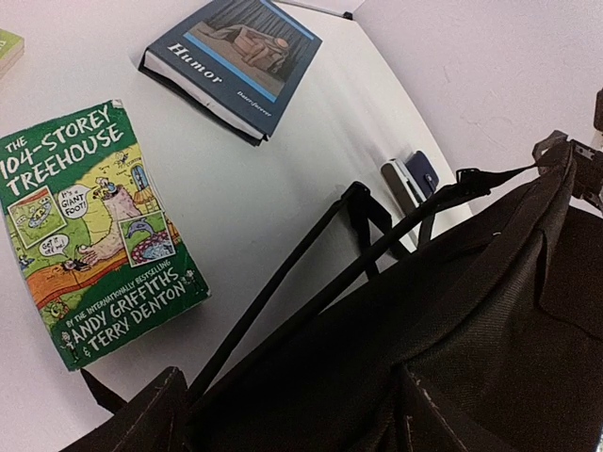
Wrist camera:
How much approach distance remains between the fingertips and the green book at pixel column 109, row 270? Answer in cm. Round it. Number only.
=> 11
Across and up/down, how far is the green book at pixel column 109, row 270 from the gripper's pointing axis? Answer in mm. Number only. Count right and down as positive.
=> [-139, 38]
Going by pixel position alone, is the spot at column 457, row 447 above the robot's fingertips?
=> no
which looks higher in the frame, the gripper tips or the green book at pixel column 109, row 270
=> the green book at pixel column 109, row 270
